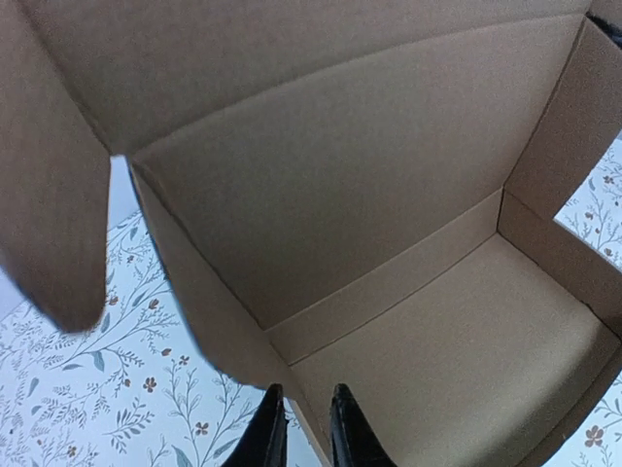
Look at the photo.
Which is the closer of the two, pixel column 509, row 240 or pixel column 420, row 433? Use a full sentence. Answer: Of pixel column 509, row 240 and pixel column 420, row 433, the lower depth value goes to pixel column 420, row 433.
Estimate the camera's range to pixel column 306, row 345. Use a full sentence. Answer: In camera coordinates, pixel column 306, row 345 has a depth of 25.8 centimetres.
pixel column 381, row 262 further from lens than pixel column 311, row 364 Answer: nope
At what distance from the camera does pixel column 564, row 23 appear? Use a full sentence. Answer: Pixel column 564, row 23 has a depth from the camera of 12.0 centimetres.
